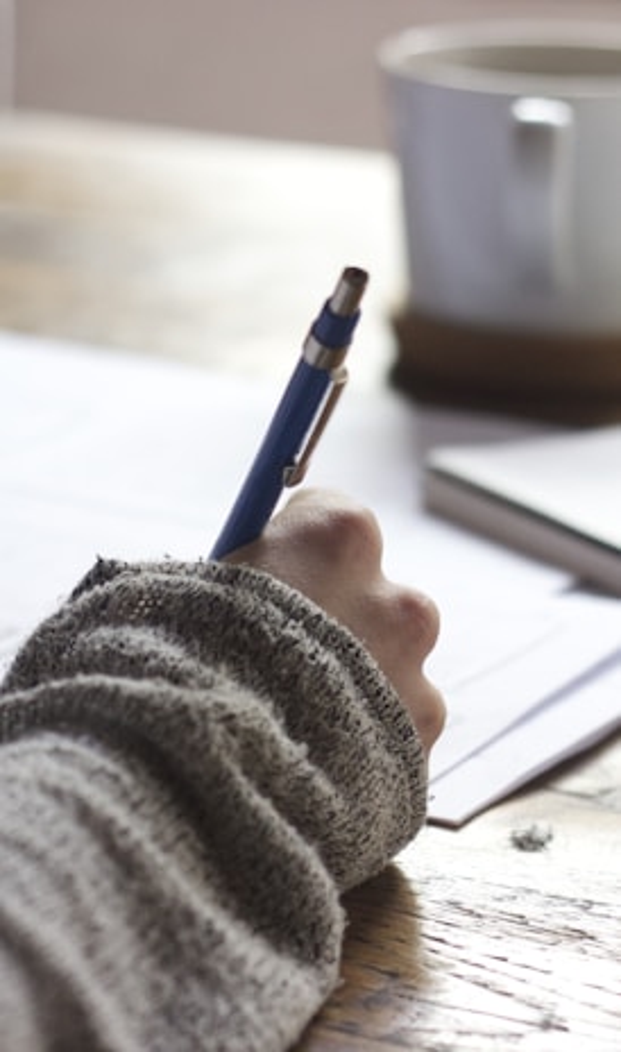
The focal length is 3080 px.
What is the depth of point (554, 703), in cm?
85.9
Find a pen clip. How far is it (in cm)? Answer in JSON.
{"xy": [316, 431], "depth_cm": 79.1}
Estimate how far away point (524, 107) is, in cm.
113.8
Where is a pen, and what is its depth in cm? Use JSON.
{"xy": [298, 413], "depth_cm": 78.5}
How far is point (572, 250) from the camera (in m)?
1.18
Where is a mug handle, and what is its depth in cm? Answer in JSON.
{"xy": [540, 191], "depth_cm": 115.4}
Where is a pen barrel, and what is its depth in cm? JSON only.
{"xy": [275, 456], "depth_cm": 78.9}
